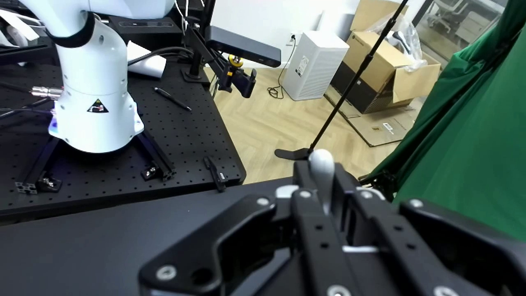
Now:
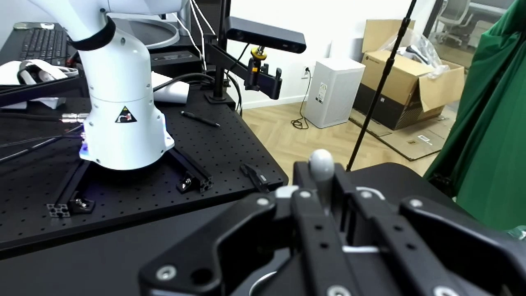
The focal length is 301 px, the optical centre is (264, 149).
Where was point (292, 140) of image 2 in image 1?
[265, 108]
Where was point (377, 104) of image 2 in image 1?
[354, 86]
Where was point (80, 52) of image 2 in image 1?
[57, 46]
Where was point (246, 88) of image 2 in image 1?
[220, 87]
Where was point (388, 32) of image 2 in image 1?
[380, 13]
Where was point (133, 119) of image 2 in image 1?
[105, 110]
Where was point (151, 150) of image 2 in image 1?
[120, 136]
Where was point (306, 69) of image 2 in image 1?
[292, 36]
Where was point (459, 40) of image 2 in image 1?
[449, 27]
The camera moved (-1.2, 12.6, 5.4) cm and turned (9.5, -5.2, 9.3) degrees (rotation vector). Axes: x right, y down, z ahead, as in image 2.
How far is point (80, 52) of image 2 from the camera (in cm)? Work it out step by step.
Same point in image 1: (57, 46)
Lens distortion: small
With the camera's turn undone = (57, 46) rotated by (-9.5, 5.2, -9.3) degrees = (92, 132)
Disparity in y = 132 - 52 = 80 px
Pixels from centre = 132 - 149 = -17 px
Depth = (focal length · move down - pixels from centre · move ahead) / disparity = (301 · 12.6 - (-17) · 5.4) / 80 = (3792.6 - (-91.8)) / 80 = 3884.4 / 80 = 48.6 cm
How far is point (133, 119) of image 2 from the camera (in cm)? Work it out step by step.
Same point in image 1: (105, 110)
Lens distortion: small
With the camera's turn undone = (105, 110) rotated by (-9.5, 5.2, -9.3) degrees = (138, 183)
Disparity in y = 183 - 119 = 64 px
Pixels from centre = 183 - 149 = 34 px
Depth = (focal length · move down - pixels from centre · move ahead) / disparity = (301 · 12.6 - 34 · 5.4) / 64 = (3792.6 - 183.6) / 64 = 3609 / 64 = 56.4 cm
